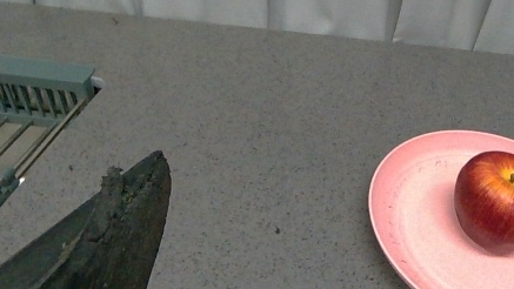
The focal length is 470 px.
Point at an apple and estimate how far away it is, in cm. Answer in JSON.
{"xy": [502, 193], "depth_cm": 38.1}
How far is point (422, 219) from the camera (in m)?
0.440
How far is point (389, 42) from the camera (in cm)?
74.1
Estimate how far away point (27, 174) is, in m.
0.477
